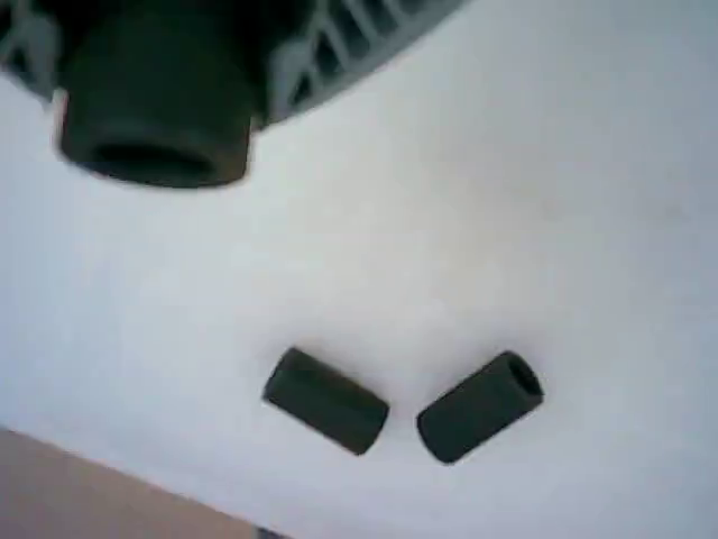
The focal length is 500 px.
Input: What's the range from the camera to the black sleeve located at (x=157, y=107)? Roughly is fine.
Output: The black sleeve located at (x=157, y=107) sits about 3 inches away.
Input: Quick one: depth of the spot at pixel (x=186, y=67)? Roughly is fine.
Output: About 3 inches.
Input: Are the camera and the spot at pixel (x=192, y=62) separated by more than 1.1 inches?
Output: yes
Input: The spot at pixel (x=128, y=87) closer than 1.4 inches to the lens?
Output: no
